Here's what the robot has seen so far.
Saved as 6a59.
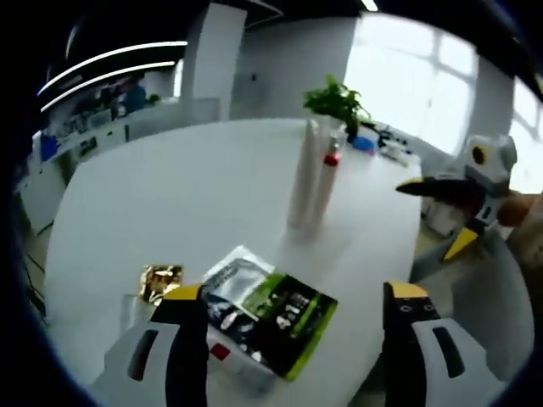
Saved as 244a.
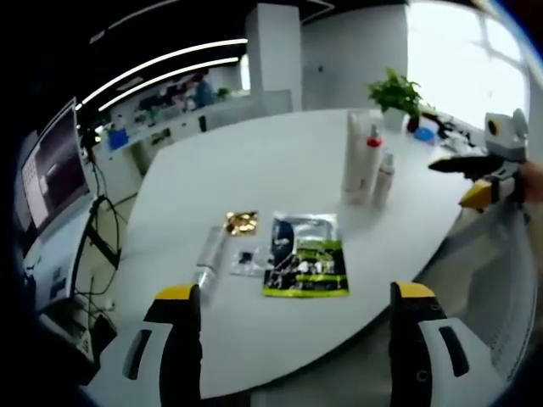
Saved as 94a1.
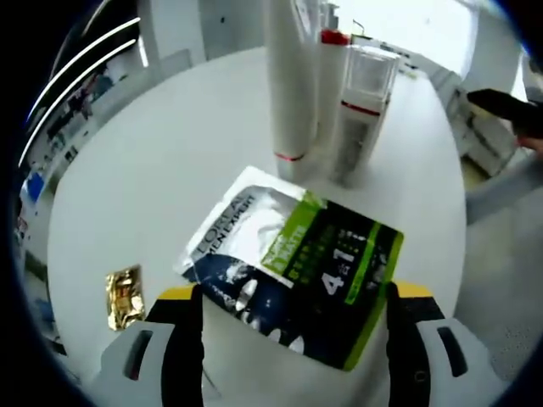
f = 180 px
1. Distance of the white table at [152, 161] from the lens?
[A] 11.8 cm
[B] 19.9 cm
B
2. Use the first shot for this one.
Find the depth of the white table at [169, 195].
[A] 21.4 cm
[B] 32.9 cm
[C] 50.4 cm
B
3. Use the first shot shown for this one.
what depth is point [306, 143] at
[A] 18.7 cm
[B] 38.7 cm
A
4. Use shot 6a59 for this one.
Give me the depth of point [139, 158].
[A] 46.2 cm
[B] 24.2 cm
A
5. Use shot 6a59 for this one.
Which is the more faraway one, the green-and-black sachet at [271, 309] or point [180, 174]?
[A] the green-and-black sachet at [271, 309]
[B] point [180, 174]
B
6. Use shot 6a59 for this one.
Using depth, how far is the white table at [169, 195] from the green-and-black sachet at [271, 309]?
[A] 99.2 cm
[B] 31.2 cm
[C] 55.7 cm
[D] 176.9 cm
B
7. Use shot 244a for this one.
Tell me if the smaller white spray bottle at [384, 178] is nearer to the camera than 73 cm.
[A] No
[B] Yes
B
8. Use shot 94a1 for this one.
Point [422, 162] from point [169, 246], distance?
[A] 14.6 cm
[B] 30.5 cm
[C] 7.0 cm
B
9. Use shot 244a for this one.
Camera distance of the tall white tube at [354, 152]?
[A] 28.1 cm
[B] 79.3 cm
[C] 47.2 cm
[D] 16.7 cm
A
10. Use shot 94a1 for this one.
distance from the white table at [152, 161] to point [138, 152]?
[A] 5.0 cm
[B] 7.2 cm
B
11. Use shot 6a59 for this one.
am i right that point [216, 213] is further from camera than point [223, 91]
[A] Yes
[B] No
B
